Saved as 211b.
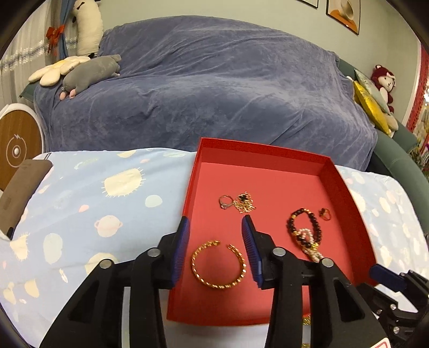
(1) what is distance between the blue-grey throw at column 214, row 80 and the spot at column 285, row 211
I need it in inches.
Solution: 29.5
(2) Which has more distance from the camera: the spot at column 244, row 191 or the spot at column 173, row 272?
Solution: spot at column 244, row 191
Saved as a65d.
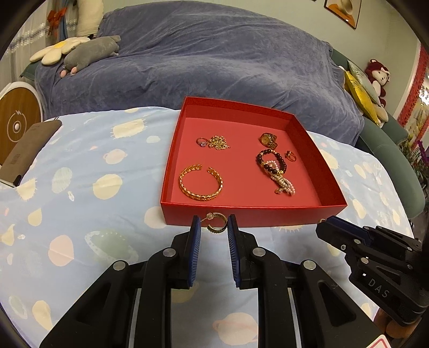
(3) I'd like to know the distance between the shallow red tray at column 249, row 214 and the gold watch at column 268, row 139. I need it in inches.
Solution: 7.3
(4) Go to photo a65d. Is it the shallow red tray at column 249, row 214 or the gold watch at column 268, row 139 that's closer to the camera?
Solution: shallow red tray
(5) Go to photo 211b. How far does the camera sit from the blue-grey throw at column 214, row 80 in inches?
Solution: 28.6
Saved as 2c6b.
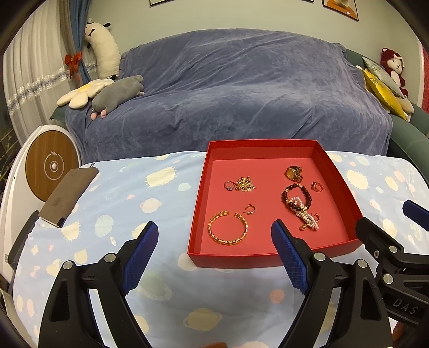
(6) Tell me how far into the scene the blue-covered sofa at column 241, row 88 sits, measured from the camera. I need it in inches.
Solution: 33.0
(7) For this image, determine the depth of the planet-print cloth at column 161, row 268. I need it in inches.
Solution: 7.8
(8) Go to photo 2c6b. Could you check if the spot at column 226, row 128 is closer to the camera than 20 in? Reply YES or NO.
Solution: NO.
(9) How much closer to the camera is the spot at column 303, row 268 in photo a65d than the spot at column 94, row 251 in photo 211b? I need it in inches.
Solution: 3.5
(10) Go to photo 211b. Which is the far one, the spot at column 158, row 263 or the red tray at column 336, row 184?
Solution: red tray at column 336, row 184
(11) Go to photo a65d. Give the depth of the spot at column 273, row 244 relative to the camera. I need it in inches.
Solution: 7.3
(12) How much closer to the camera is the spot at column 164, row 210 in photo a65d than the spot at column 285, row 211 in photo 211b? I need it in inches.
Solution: 2.7
